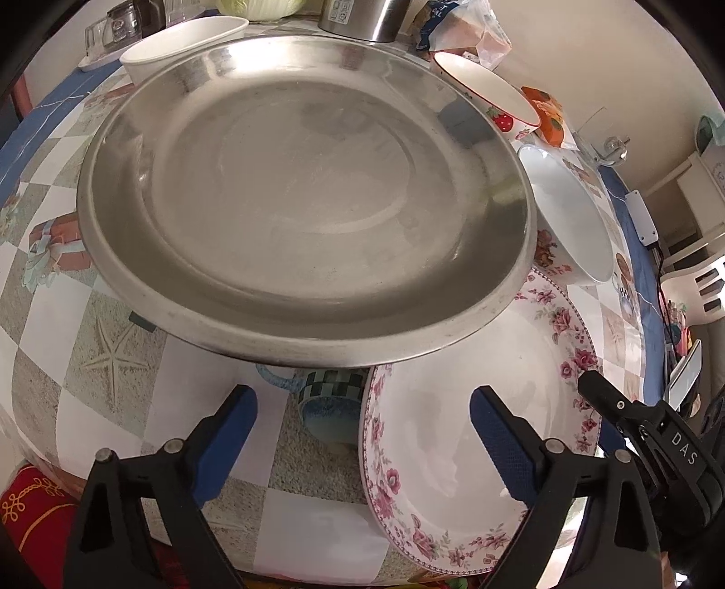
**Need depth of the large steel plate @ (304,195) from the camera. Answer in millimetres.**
About 120 mm from the camera.

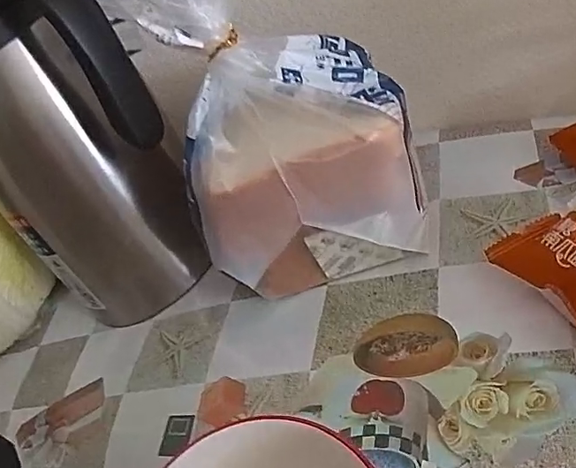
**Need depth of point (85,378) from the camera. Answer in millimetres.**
About 363 mm from the camera.

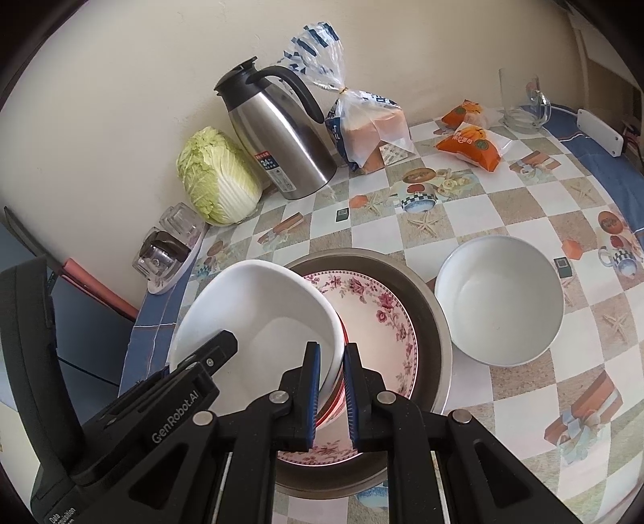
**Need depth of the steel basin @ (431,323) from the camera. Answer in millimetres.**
About 171 mm from the camera.

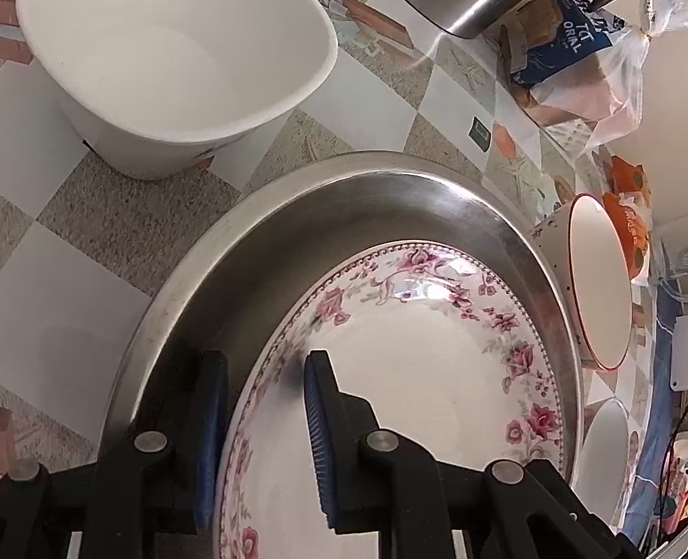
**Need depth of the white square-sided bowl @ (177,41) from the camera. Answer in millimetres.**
About 170 mm from the camera.

